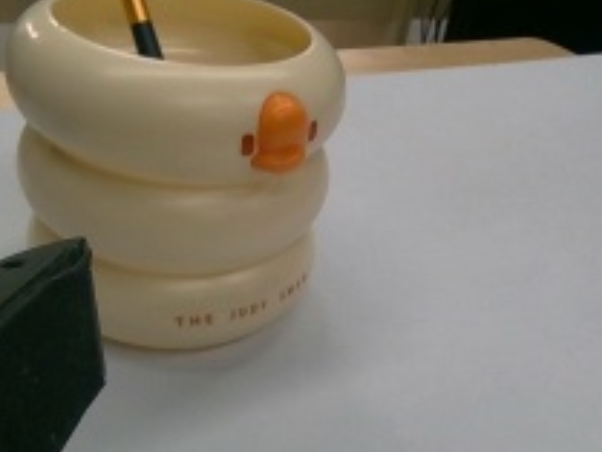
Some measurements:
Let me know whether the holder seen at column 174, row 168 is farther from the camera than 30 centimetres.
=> Nope.
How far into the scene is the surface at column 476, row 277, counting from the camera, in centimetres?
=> 28.1 centimetres.
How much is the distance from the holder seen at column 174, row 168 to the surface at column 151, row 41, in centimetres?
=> 6.1 centimetres.
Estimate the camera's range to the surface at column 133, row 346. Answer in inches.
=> 8.7 inches.
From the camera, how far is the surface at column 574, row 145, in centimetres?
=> 42.3 centimetres.
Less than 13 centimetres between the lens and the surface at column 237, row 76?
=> Nope.
